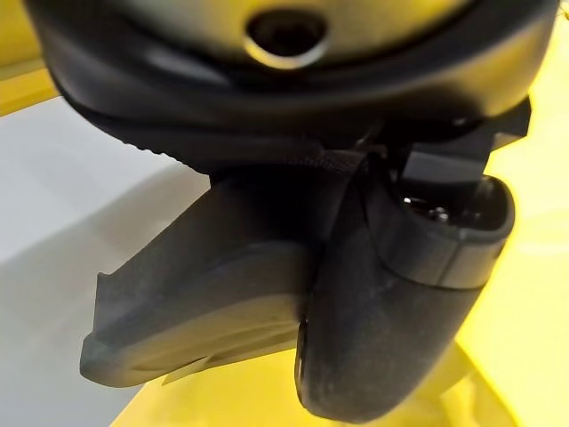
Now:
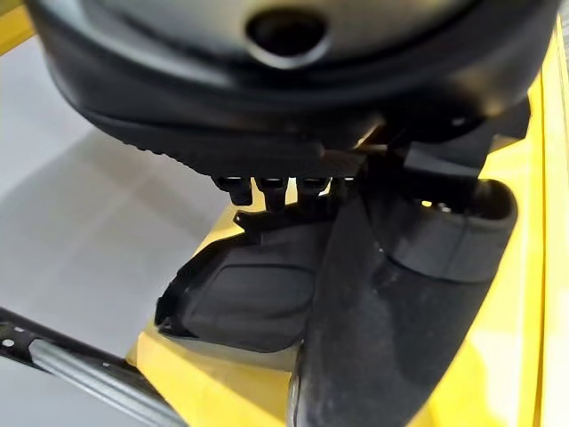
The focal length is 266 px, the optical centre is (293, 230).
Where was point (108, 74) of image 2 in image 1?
on the gripper
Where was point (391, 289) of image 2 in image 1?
on the gripper
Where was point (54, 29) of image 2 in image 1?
on the gripper
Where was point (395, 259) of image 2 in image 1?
on the gripper
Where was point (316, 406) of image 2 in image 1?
moved
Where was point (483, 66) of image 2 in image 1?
on the gripper
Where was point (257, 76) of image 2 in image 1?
on the gripper
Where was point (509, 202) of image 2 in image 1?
on the gripper
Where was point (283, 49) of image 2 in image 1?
on the gripper
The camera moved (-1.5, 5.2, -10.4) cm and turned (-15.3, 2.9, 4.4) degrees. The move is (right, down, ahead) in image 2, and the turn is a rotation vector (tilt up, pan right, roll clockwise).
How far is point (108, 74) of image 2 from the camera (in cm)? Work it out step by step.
Match in image 1: it moves with the camera, so can't triangulate
Depth: about 4.8 cm
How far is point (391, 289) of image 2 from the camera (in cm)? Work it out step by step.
Match in image 1: it moves with the camera, so can't triangulate
Depth: about 7.2 cm
